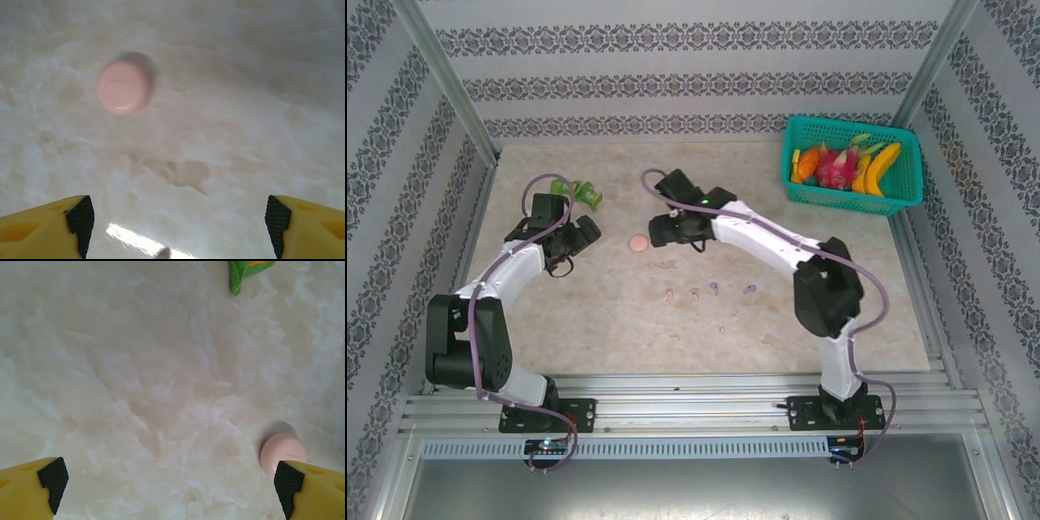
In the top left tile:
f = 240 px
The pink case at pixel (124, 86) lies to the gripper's left.
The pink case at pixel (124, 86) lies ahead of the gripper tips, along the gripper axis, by 13.6 centimetres.
